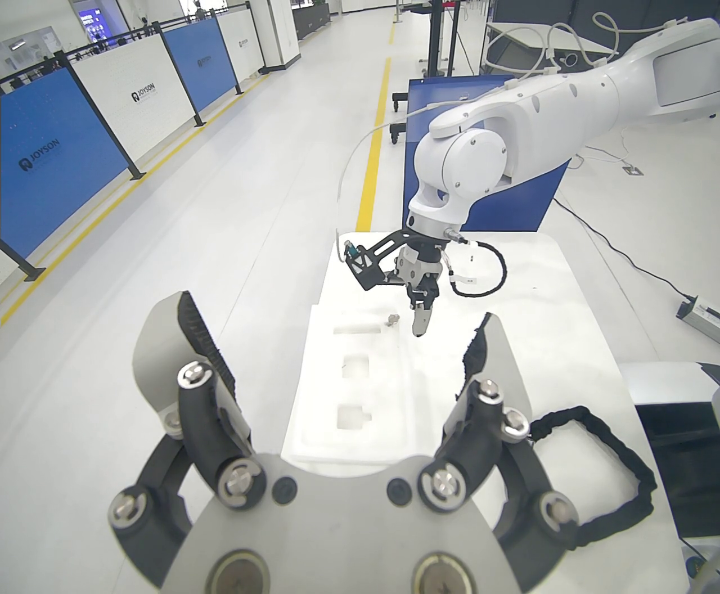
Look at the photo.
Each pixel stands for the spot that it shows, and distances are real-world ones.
Input: Quick check: how far is the spot at (602, 166) from the spot at (331, 96)?
Output: Approx. 3.26 m
Input: what is distance of the spot at (609, 474) to the camera
Output: Approx. 0.37 m
Input: Depth check: is the spot at (331, 96) in front of the spot at (351, 125) from the camera's point of view? Answer yes or no.
Output: No
Input: Which is further off, the spot at (602, 166) or the spot at (230, 144)?
Output: The spot at (230, 144)
Input: What's the distance to the spot at (72, 327) from the camera position?
Output: Approx. 1.53 m
Input: Has the spot at (616, 138) got more than 5 m of space between it and the camera? Answer yes or no.
Output: No
Input: In the actual world, the spot at (72, 327) is how far from the spot at (609, 474)?
Output: Approx. 2.35 m
Input: How far is it from the spot at (230, 144) over to the spot at (351, 125)?
Output: Approx. 1.40 m
